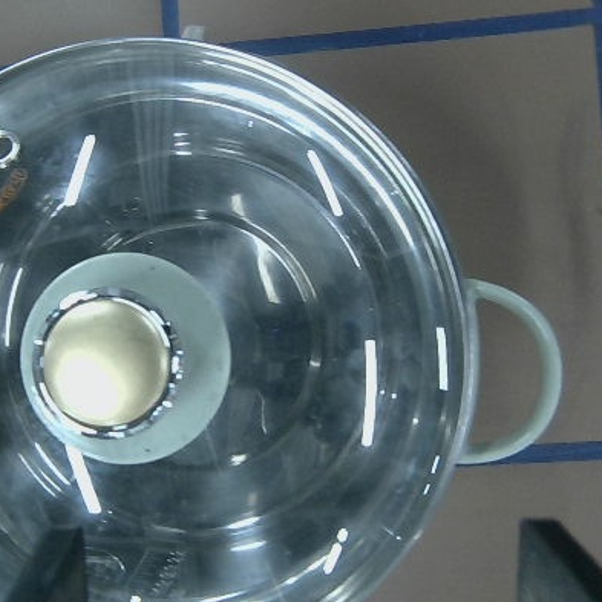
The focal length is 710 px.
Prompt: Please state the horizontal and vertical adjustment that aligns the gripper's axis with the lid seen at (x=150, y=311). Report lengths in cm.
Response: left: 3.9 cm, up: 4.3 cm

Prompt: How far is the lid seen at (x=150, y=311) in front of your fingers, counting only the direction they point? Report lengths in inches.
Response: 2.2 in

